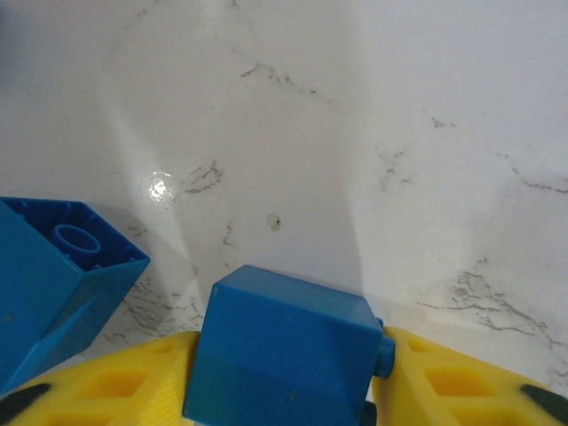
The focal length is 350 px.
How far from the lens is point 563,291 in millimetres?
97

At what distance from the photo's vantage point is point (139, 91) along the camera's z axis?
11.3 cm

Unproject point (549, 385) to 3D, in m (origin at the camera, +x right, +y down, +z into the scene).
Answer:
(0.075, 0.048, 0.097)

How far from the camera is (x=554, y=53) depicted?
0.097 metres

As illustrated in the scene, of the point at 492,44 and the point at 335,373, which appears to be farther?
the point at 492,44

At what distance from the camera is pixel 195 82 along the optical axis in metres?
0.111

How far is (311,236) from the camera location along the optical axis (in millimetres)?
106

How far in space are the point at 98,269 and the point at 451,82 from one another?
0.110 m

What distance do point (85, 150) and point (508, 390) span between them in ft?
0.429

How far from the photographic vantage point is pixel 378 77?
0.104 meters

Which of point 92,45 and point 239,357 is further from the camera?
point 92,45

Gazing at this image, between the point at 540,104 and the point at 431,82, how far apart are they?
31 millimetres

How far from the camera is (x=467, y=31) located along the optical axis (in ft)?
0.330

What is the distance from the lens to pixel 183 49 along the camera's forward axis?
0.112 m

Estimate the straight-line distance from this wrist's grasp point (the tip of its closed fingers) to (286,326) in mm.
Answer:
20

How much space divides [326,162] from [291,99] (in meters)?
0.022

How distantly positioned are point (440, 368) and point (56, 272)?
0.089 m

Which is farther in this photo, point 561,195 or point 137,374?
point 561,195

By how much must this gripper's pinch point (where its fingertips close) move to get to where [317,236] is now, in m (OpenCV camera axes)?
(0.009, -0.030, 0.013)

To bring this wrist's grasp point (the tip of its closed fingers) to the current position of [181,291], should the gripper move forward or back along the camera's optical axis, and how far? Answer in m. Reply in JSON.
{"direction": "forward", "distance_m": 0.018}

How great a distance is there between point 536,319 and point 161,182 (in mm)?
119

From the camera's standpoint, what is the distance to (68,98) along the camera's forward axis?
0.117 m

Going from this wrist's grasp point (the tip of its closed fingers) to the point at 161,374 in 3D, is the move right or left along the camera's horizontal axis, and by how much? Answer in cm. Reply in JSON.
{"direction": "left", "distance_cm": 2.5}

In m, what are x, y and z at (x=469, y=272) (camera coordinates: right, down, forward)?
(0.053, 0.016, 0.100)

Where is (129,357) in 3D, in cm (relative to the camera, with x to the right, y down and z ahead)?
(-3.3, 3.0, 7.4)
